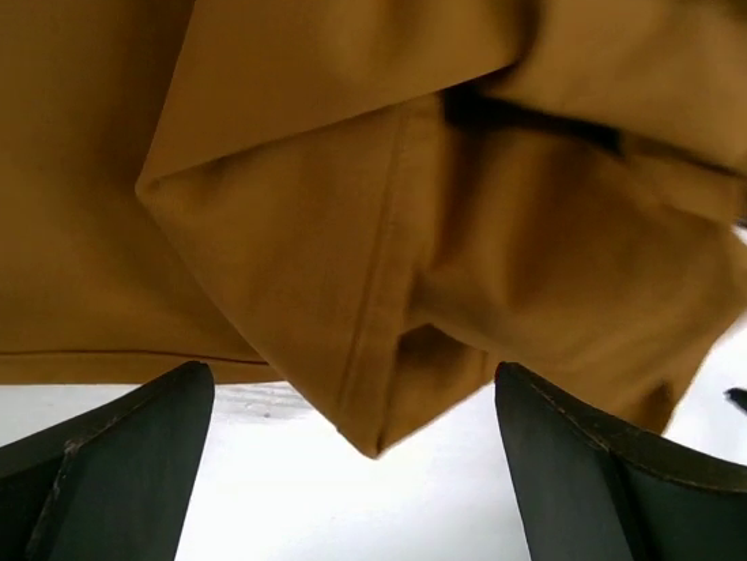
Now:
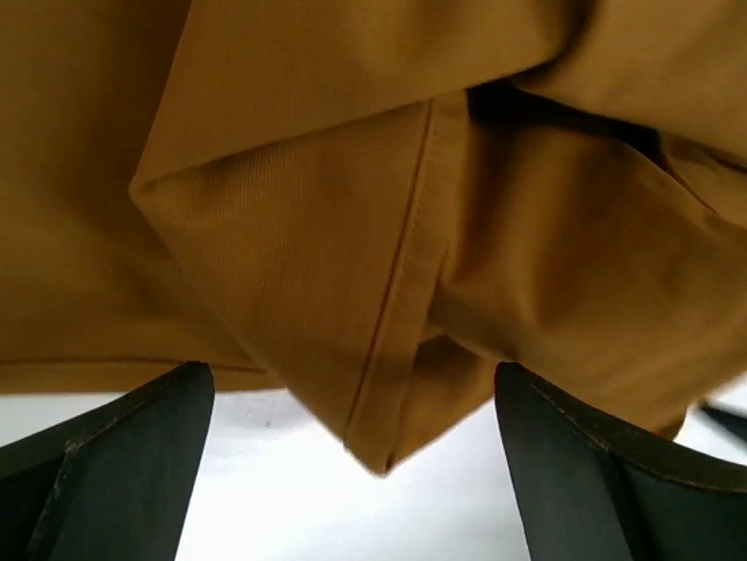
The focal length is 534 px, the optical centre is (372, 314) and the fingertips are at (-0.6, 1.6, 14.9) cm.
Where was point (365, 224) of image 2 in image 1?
[348, 218]
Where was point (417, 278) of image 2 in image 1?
[395, 267]
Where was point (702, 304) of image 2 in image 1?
[656, 286]
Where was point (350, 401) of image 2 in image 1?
[339, 383]
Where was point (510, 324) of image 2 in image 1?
[483, 306]
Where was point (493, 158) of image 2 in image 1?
[465, 156]
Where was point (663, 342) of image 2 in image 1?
[623, 322]
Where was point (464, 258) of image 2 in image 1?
[441, 248]
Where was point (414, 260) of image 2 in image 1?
[392, 251]
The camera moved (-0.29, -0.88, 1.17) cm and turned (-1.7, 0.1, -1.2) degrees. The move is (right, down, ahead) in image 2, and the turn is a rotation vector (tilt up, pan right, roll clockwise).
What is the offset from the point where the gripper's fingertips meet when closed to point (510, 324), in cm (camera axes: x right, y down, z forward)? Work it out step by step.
In image 1: (483, 306)
Lens distortion: small
With the camera's turn undone = (483, 306) rotated by (1.7, -0.1, 1.2) degrees = (482, 292)
Disparity in y = 292 − 324 = -32 px
Pixels from centre = 292 − 314 = -22 px
Depth = (focal length × move down − pixels from centre × move ahead) / disparity = (534 × (-0.88) − (-22) × 1.17) / (-32) = (-469.92 − (-25.74)) / (-32) = -444.18 / (-32) = 13.9 cm
Right of the camera = (x − centre x) × depth / focal length = (510 − 372) × 13.9 / 534 = 3.6 cm
Down from the camera = (y − centre y) × depth / focal length = (324 − 314) × 13.9 / 534 = 0.3 cm
From the fingertips = (right, down, depth) − fingertips = (3.6, 0.3, 13.9) − (-0.6, 1.6, 14.9) = (4.2, -1.3, -1.0) cm
Between the fingers? maybe
